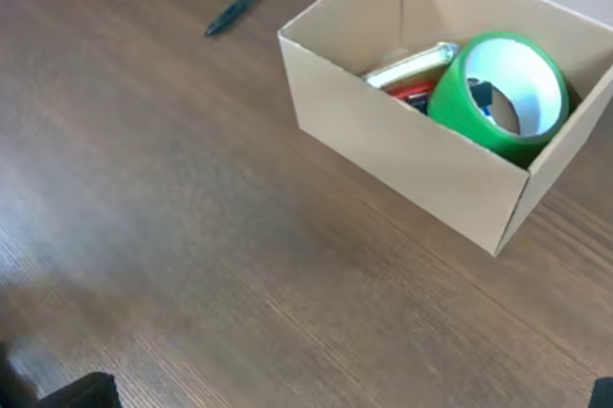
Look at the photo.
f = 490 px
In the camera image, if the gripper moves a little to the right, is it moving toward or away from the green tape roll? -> toward
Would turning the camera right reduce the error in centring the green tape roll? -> yes
